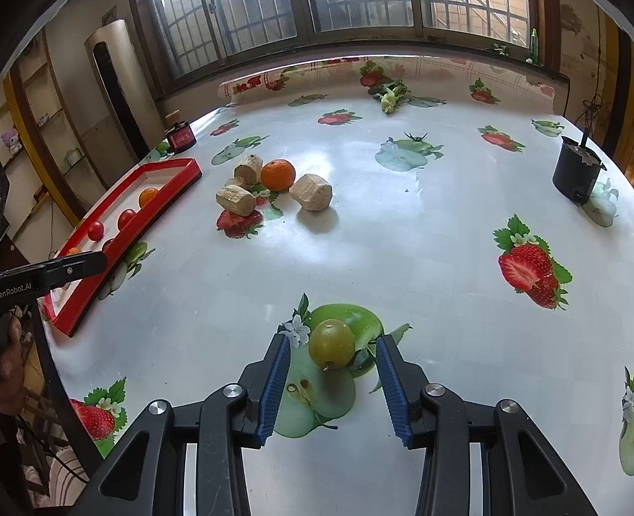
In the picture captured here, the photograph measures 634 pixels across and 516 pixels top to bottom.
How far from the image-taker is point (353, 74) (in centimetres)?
52.2

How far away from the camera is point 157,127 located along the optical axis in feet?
5.257

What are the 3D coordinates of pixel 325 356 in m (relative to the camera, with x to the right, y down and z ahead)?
(0.004, 0.051, 0.129)

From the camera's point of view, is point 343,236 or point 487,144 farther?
point 487,144

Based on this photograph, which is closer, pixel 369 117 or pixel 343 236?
pixel 343 236

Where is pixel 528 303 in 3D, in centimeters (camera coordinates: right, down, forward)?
(14.6, 2.9, 13.4)

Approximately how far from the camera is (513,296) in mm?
141

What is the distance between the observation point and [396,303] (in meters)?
0.160

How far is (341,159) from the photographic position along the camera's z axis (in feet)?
0.961

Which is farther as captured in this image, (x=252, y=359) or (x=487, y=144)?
(x=487, y=144)

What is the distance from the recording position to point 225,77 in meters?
1.363

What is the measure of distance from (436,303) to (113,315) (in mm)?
292

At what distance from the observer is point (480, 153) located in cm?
26.6

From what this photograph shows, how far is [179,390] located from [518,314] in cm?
23.8

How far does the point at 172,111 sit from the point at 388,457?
241.0 cm

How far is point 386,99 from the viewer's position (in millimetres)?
377

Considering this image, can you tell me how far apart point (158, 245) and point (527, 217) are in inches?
15.22

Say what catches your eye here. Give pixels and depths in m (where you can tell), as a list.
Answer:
- black pot (576, 173)
- green grape-like fruit (332, 342): 0.130 m
- fruit-print tablecloth (409, 245): 0.189 m
